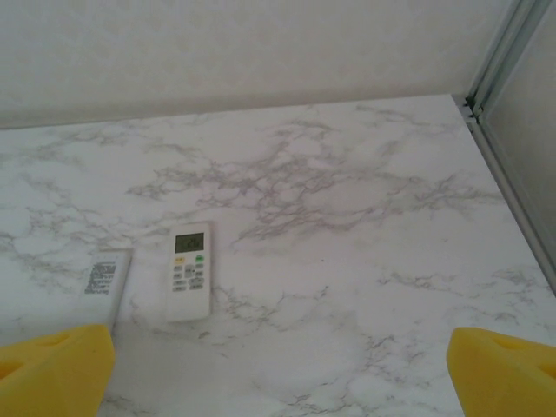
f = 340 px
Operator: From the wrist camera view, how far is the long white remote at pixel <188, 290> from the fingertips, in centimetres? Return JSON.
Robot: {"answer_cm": 34.5}
